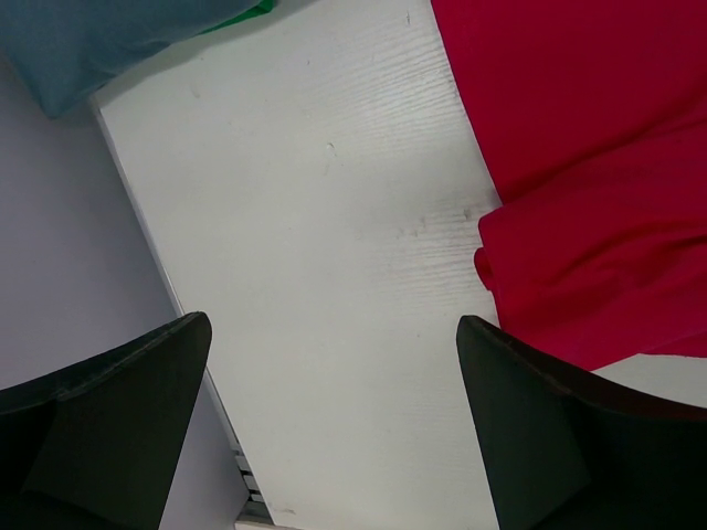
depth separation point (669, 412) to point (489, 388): 57 mm
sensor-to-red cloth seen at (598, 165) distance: 231 mm
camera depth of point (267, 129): 308 mm
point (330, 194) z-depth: 311 mm
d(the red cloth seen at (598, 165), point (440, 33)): 114 mm
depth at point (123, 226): 421 mm
